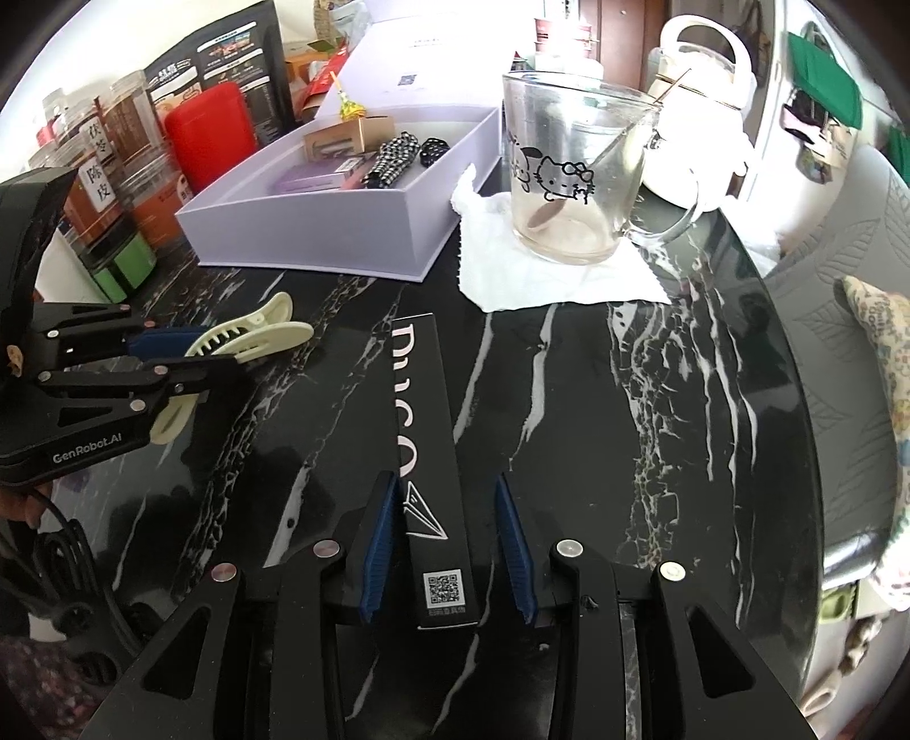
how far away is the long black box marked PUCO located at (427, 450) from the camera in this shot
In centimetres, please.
It's 11.1 centimetres away.
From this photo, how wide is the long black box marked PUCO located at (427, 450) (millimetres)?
18 millimetres wide.
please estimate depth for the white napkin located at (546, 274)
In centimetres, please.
18.7 centimetres or so.
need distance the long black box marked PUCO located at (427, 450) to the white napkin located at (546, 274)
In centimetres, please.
Looks like 13.0 centimetres.
